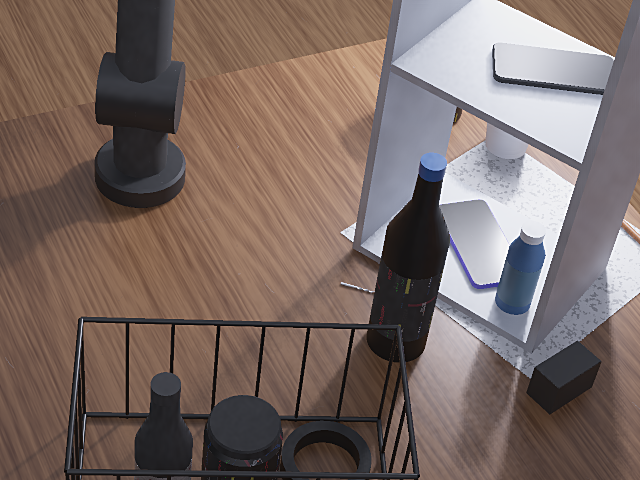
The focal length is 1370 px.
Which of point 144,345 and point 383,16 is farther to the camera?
point 383,16

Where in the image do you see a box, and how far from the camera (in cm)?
(563, 377), 164.5 cm

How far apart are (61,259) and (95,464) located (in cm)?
32.8

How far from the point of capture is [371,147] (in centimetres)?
171.0

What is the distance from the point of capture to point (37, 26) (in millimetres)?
3496

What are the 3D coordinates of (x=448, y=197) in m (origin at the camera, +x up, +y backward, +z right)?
(0.059, -1.911, 0.179)

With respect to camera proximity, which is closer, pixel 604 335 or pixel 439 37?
pixel 439 37

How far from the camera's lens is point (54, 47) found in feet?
11.291

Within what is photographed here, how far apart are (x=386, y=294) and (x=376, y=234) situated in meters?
0.222

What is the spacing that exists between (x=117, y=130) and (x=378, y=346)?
450 millimetres

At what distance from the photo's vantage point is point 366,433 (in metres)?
1.620

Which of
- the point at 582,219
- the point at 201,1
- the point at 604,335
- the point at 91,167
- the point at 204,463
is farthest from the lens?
the point at 201,1

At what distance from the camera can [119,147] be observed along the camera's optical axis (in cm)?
182.1

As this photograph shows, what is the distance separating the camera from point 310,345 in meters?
1.709

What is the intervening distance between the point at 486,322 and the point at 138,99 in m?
0.528

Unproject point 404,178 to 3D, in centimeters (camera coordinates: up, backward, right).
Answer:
(8.3, -183.9, 11.3)

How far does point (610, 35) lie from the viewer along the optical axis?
372.3 centimetres

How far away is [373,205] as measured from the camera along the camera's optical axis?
1793 millimetres
